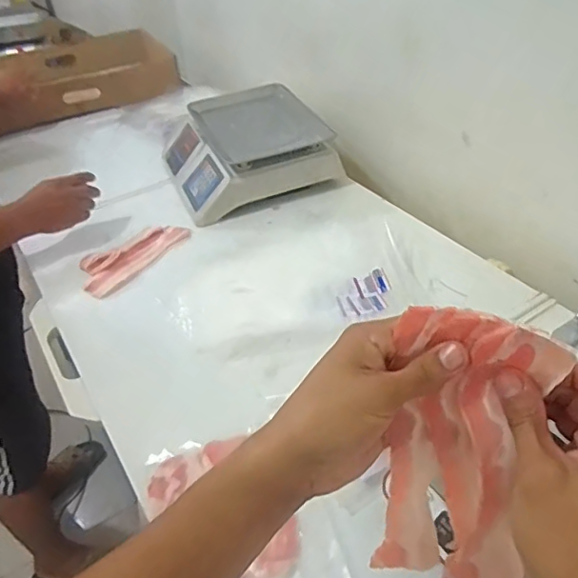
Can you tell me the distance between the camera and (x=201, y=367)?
2.742 feet

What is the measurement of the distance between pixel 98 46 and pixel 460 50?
4.408 feet

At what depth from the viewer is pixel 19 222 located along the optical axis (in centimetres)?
103.8

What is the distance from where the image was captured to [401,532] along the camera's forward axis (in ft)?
1.332

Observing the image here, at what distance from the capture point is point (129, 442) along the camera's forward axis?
763 millimetres

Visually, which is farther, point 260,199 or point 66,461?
point 66,461

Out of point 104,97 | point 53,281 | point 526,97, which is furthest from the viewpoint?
point 104,97

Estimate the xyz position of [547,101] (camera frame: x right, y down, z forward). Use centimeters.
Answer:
(39.9, -29.0, 83.9)

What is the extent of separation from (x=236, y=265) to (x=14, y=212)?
1.454 ft

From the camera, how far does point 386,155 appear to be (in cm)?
113.6

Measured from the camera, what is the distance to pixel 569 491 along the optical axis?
0.284 m

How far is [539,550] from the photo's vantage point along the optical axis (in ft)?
0.941

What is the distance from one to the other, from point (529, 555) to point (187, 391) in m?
0.600

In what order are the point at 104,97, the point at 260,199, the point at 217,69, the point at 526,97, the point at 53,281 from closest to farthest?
1. the point at 526,97
2. the point at 53,281
3. the point at 260,199
4. the point at 104,97
5. the point at 217,69

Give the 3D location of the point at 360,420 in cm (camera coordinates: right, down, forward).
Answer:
(4.2, 7.7, 32.2)

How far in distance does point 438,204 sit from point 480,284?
0.264 meters

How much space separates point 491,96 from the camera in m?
0.910

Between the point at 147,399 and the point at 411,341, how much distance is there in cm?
55.3

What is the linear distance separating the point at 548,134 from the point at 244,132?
677mm

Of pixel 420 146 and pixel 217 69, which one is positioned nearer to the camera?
pixel 420 146

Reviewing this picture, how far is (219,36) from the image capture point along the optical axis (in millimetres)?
1973

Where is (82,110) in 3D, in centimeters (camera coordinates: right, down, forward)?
(-63.0, -54.3, 168.6)

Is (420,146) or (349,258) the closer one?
(349,258)
